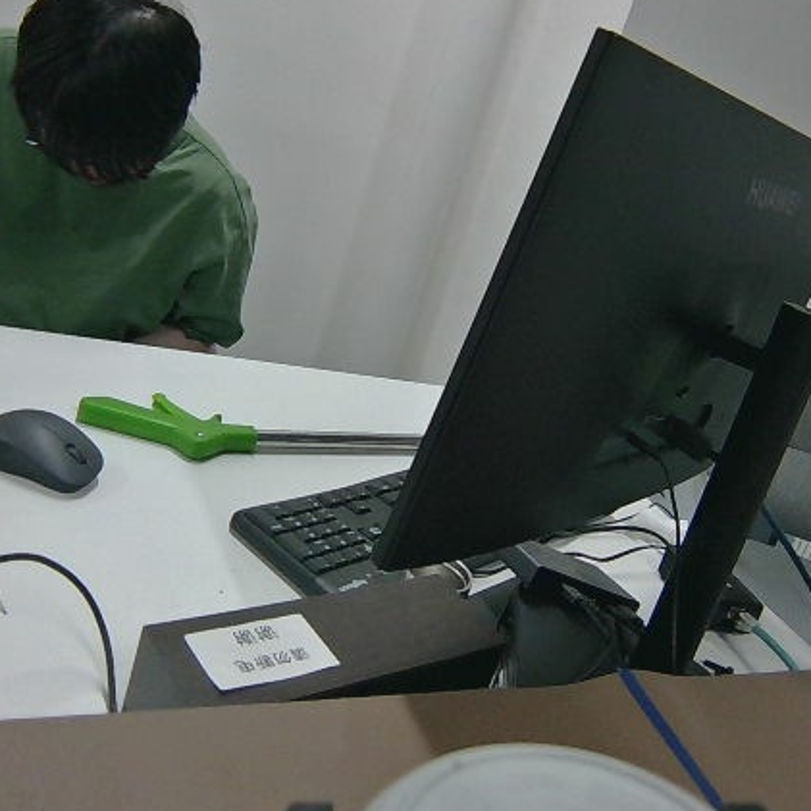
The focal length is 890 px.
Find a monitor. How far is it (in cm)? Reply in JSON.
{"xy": [638, 340], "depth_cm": 57.9}
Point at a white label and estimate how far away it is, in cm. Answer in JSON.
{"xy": [262, 654], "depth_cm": 51.8}
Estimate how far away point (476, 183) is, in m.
2.130
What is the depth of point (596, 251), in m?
0.491
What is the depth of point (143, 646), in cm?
50.5
